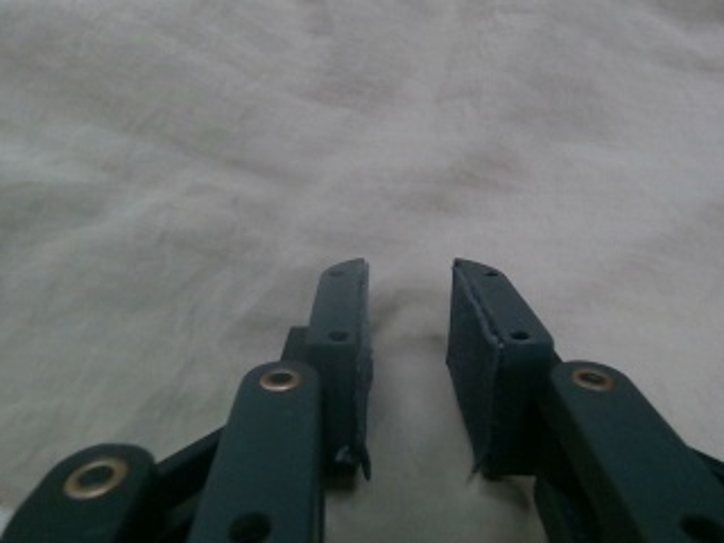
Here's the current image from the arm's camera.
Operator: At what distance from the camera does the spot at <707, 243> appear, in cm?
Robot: 15.0 cm
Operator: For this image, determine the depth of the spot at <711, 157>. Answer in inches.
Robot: 7.0 in
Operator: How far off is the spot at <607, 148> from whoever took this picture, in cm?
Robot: 17.2 cm
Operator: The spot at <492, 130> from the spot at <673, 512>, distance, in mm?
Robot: 140 mm
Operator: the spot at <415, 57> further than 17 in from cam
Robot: No
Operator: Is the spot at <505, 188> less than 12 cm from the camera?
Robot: No
